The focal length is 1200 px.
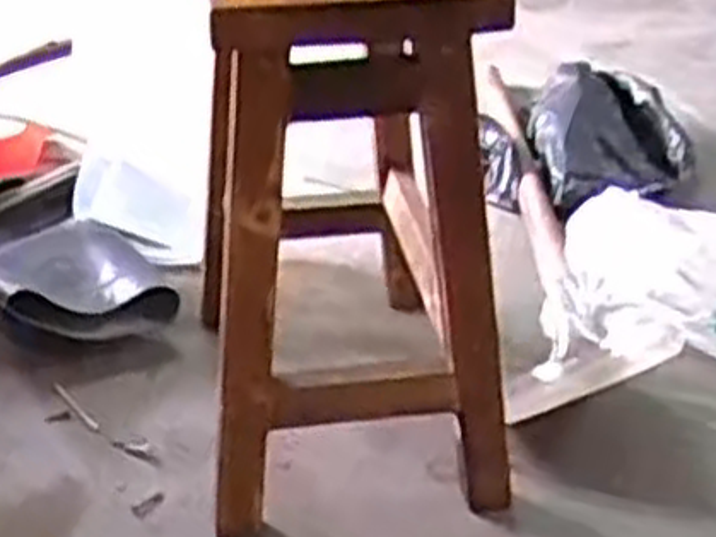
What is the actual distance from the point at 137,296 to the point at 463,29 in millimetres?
526

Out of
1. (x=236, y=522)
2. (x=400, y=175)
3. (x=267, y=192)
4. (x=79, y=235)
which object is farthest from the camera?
(x=79, y=235)

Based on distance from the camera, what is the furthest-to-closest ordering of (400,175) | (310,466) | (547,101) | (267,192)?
1. (547,101)
2. (400,175)
3. (310,466)
4. (267,192)

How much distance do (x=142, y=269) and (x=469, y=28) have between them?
59.1 centimetres

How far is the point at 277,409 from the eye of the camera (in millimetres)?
907

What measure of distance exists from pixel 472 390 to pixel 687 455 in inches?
8.56

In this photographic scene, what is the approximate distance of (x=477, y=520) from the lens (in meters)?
0.96

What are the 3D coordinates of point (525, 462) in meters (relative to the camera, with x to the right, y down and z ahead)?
(0.138, 0.161, 1.014)

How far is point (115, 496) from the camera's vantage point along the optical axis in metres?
0.99

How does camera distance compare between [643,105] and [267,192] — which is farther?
[643,105]

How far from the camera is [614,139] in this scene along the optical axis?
1.53 metres

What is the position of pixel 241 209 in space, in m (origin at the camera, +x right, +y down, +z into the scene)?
(-0.080, -0.041, 0.821)

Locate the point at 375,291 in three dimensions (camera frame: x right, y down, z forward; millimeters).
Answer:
(18, 25, 1296)

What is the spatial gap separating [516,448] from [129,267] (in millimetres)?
476

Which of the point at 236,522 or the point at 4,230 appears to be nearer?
the point at 236,522

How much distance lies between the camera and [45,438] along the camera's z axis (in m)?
1.06

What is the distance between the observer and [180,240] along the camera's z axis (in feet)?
4.42

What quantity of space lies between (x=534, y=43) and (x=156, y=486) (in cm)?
128.3

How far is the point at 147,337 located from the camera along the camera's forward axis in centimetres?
118.6

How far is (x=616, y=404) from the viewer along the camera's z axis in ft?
3.41

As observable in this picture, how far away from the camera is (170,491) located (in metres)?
0.99

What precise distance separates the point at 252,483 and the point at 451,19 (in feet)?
1.25

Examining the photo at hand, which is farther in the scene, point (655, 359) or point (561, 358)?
point (561, 358)
